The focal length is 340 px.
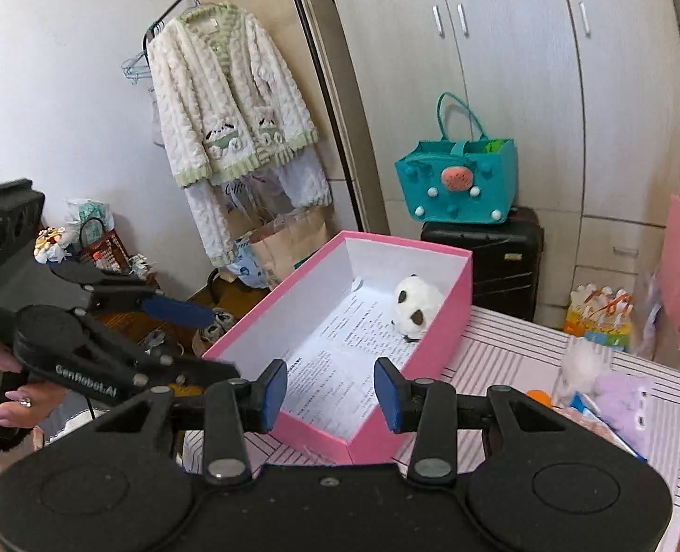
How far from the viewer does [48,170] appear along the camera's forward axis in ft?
3.54

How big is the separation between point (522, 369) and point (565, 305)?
93.3cm

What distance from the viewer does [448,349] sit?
1.347 feet

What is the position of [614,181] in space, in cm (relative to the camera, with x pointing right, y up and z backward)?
(81.2, 28.7, -77.3)

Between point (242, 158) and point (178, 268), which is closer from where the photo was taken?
point (242, 158)

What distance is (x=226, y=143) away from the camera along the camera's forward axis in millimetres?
1077

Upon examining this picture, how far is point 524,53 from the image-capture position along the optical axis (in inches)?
28.24

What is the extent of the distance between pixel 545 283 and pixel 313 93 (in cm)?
112.0

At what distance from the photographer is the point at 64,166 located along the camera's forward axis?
1.14 m

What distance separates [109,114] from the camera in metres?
1.23

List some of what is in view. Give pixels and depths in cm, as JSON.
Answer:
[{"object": "plush", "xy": [415, 305], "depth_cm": 42.8}, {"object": "black suitcase", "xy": [506, 256], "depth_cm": 88.8}]

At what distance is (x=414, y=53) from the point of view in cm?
88.3

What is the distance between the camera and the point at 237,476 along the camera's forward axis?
5.2 centimetres

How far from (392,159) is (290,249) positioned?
536 millimetres

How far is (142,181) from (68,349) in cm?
164.7

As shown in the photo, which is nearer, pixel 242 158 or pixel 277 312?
pixel 277 312

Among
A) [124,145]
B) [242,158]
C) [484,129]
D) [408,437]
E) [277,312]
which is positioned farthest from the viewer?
[124,145]

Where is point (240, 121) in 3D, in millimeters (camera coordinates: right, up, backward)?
(-333, 532, -1080)
